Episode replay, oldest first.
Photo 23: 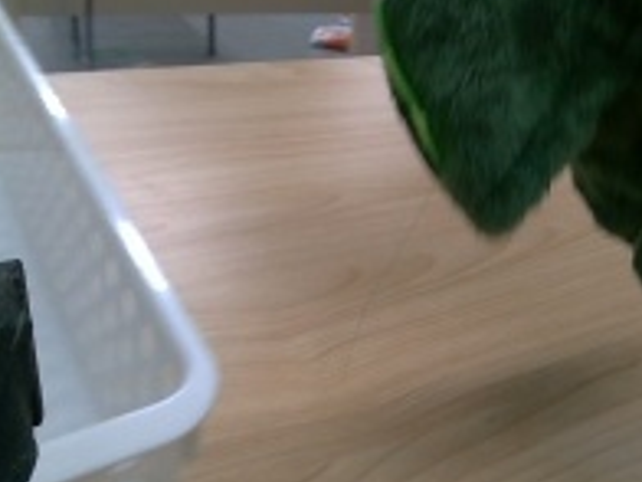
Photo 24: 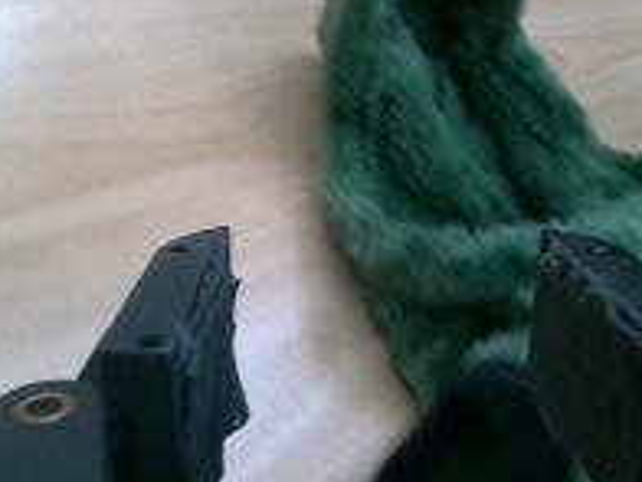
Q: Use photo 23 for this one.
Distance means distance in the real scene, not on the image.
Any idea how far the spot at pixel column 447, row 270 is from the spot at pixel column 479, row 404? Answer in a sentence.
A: The spot at pixel column 447, row 270 and the spot at pixel column 479, row 404 are 87 mm apart.
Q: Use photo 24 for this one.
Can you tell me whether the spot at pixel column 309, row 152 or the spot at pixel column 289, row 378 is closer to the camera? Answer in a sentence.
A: Of the spot at pixel column 309, row 152 and the spot at pixel column 289, row 378, the camera is closer to the spot at pixel column 289, row 378.
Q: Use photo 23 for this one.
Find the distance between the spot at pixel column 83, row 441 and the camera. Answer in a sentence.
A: The z-distance from the camera to the spot at pixel column 83, row 441 is 136 mm.
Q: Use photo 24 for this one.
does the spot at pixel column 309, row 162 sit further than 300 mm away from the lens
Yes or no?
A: no
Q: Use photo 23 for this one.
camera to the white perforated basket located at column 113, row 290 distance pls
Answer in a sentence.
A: The range from the camera to the white perforated basket located at column 113, row 290 is 199 mm.
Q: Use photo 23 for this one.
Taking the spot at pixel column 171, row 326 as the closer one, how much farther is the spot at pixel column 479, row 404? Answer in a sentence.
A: The depth of the spot at pixel column 479, row 404 exceeds that of the spot at pixel column 171, row 326 by 111 mm.
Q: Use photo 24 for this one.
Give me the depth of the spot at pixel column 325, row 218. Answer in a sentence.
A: The photo places the spot at pixel column 325, row 218 at a depth of 178 mm.
